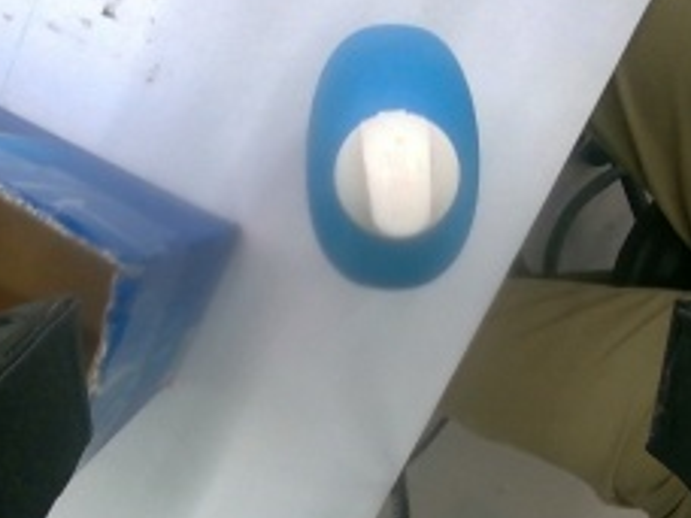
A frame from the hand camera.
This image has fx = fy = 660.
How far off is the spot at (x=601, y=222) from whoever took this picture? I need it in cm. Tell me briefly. The spot at (x=601, y=222) appears at a camera distance of 98.4 cm.
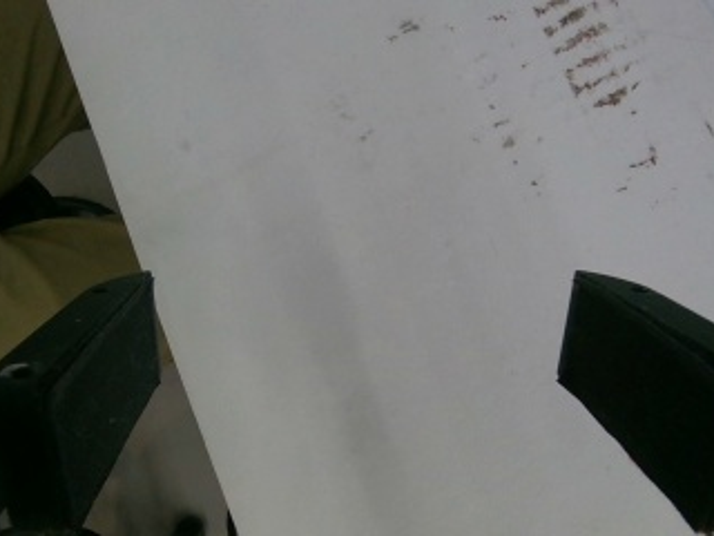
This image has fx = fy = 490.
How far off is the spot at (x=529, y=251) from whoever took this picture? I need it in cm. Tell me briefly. The spot at (x=529, y=251) appears at a camera distance of 23.5 cm.
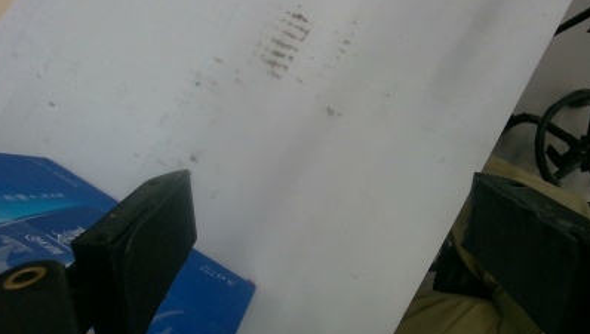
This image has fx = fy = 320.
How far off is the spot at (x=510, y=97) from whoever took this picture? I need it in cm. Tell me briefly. The spot at (x=510, y=97) appears at a camera distance of 33.0 cm.
